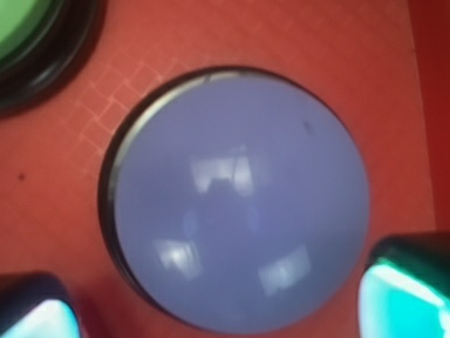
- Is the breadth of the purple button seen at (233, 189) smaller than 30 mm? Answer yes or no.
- no
